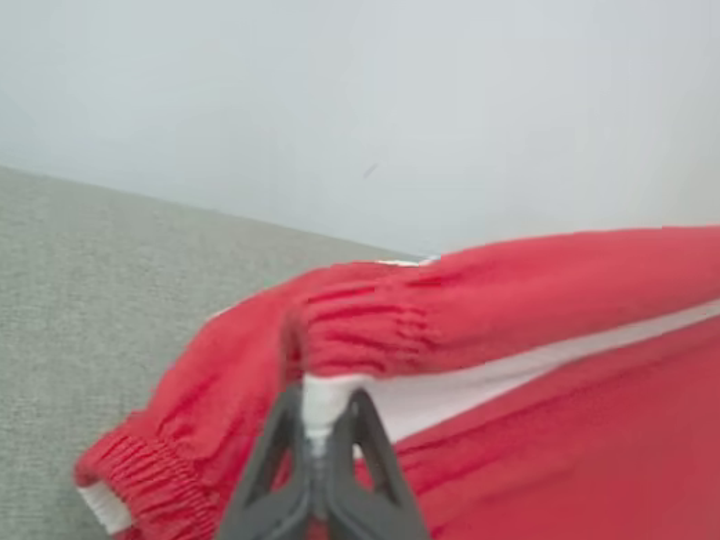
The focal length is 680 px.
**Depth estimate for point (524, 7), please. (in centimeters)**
57.9 cm from the camera.

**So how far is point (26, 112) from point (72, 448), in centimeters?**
36.5 cm or so.

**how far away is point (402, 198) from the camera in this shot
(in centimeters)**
62.8 cm, roughly.

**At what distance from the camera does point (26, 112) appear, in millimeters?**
Roughly 482 mm.

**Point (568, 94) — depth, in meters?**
Its depth is about 0.633 m.

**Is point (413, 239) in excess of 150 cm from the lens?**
no

